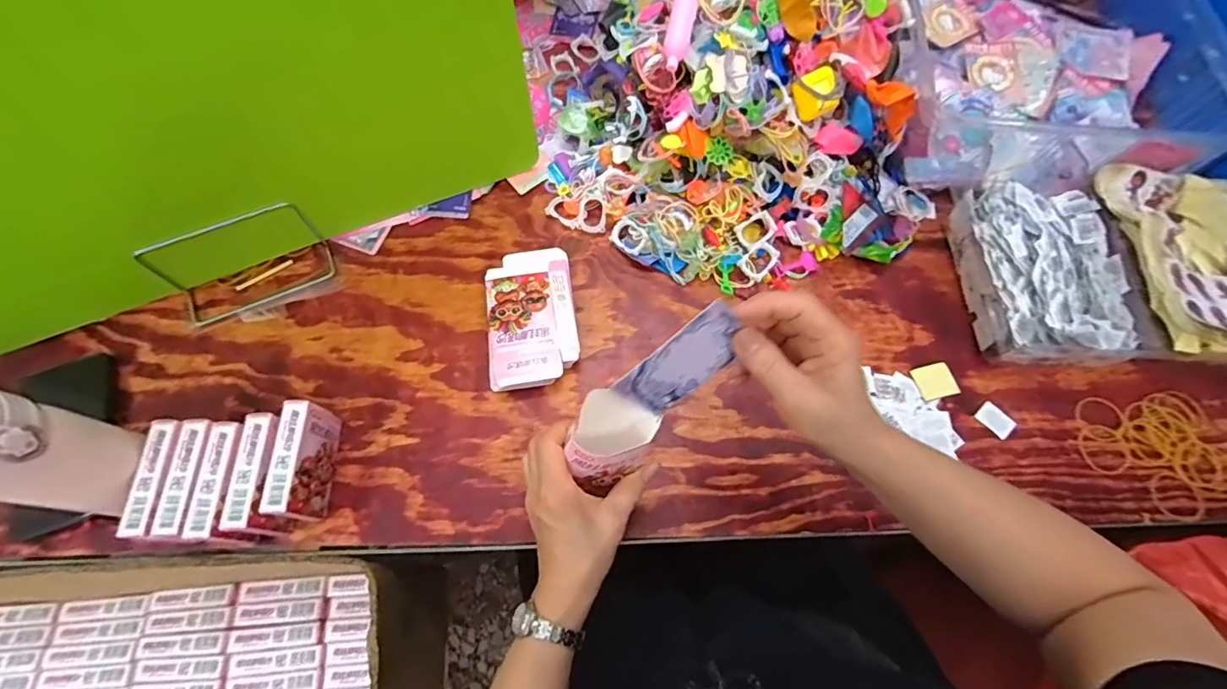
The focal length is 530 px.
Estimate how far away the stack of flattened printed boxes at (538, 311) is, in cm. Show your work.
Opposite edges: (533, 250), (533, 387)
Physical span ≈ 14.3 cm
Span in pixels = 387 - 250 = 137 px
Depth = focal length · physical span / span in pixels = 530 · 14.3 / 137 = 55.3 cm
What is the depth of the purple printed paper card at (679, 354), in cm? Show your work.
Opposite edges: (621, 395), (729, 306)
Physical span ≈ 9.0 cm
Span in pixels = √((729 - 621)² + (395 - 306)²) = 140 px
Depth = focal length · physical span / span in pixels = 530 · 9.0 / 140 = 34.1 cm
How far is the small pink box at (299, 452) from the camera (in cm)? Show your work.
Opposite edges: (315, 403), (291, 518)
Physical span ≈ 10.3 cm
Span in pixels = √((315 - 291)² + (518 - 403)²) = 117 px
Depth = focal length · physical span / span in pixels = 530 · 10.3 / 117 = 46.7 cm
